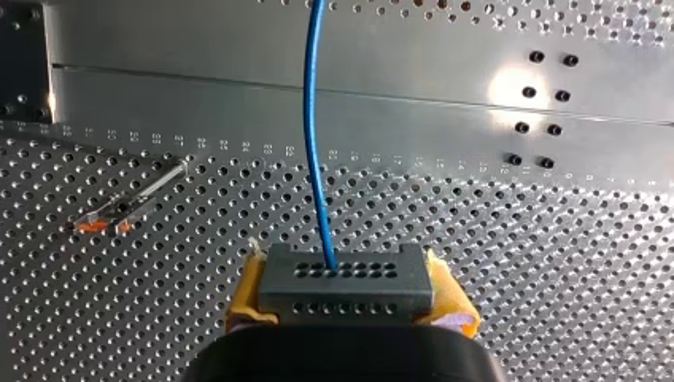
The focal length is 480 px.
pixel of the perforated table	(557, 263)
